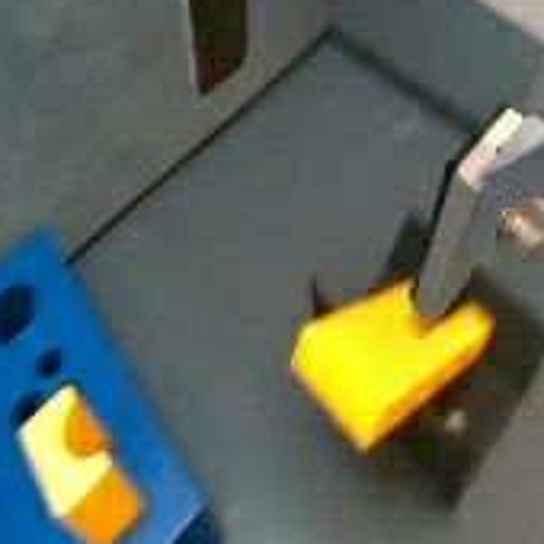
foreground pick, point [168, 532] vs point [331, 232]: Point [168, 532].
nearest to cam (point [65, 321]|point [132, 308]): Point [65, 321].
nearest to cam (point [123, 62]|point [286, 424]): Point [286, 424].
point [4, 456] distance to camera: 31.8 cm.
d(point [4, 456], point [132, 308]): 13.1 cm.
